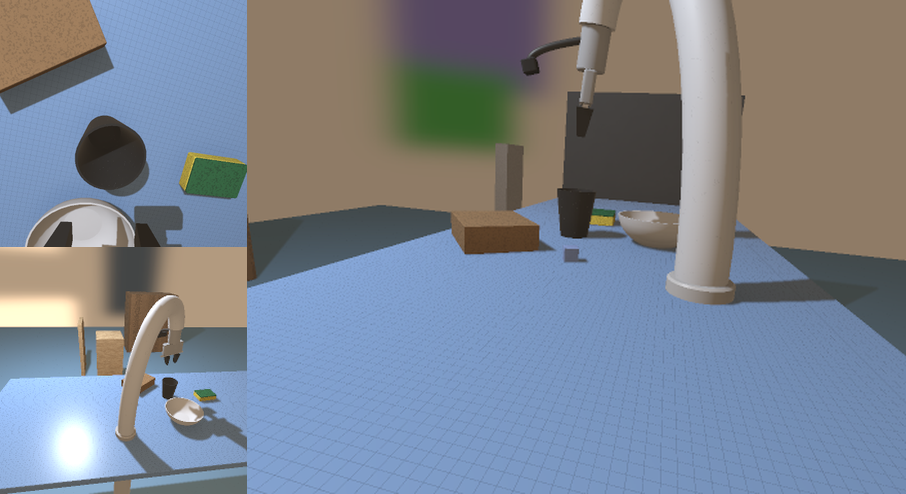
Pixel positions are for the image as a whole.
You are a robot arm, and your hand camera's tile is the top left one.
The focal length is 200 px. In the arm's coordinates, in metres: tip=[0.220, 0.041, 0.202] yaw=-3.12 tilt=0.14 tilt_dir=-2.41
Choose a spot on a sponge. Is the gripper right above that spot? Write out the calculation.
Sponge: at (213, 175)
Where the gripper would land: (93, 133)
Offset right in the image ≈ 0.211 m
Offset up in the image ≈ -0.067 m
Image right, in the arm's axes = (cos(yaw), sin(yaw)) = (cos(-3.12), sin(-3.12)) = (-1.000, -0.022)
Image up, in the arm's axes = (-sin(yaw), cos(yaw)) = (0.022, -1.000)
Move = offset right × image right + offset up × image up = 0.211 × (-1.000, -0.022) + (-0.067) × (0.022, -1.000) = (-0.212, 0.062) m
Goal = tip + move = (0.220, 0.041) + (-0.212, 0.062) = (0.008, 0.103) m
Length of the move = √((-0.212)² + 0.062²) = 0.221 m
Lined up (within 0.02 m)? 0.221 ≥ 0.02, so no
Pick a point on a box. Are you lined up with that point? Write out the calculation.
Box: at (20, 38)
Where the gripper would land: (93, 133)
Offset right in the image ≈ -0.093 m
Offset up in the image ≈ 0.137 m
Image right, in the arm's axes = (cos(yaw), sin(yaw)) = (cos(-3.12), sin(-3.12)) = (-1.000, -0.022)
Image up, in the arm's axes = (-sin(yaw), cos(yaw)) = (0.022, -1.000)
Move = offset right × image right + offset up × image up = -0.093 × (-1.000, -0.022) + 0.137 × (0.022, -1.000) = (0.096, -0.135) m
Goal = tip + move = (0.220, 0.041) + (0.096, -0.135) = (0.316, -0.094) m
Length of the move = √(0.096² + (-0.135)²) = 0.166 m
Lined up (within 0.02 m)? 0.166 ≥ 0.02, so no
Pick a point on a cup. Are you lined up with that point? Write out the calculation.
Cup: at (110, 154)
Where the gripper would land: (93, 133)
Offset right in the image ≈ 0.027 m
Offset up in the image ≈ -0.028 m
Image right, in the arm's axes = (cos(yaw), sin(yaw)) = (cos(-3.12), sin(-3.12)) = (-1.000, -0.022)
Image up, in the arm's axes = (-sin(yaw), cos(yaw)) = (0.022, -1.000)
Move = offset right × image right + offset up × image up = 0.027 × (-1.000, -0.022) + (-0.028) × (0.022, -1.000) = (-0.028, 0.027) m
Goal = tip + move = (0.220, 0.041) + (-0.028, 0.027) = (0.192, 0.068) m
Length of the move = √((-0.028)² + 0.027²) = 0.039 m
Lined up (within 0.02 m)? 0.039 ≥ 0.02, so no
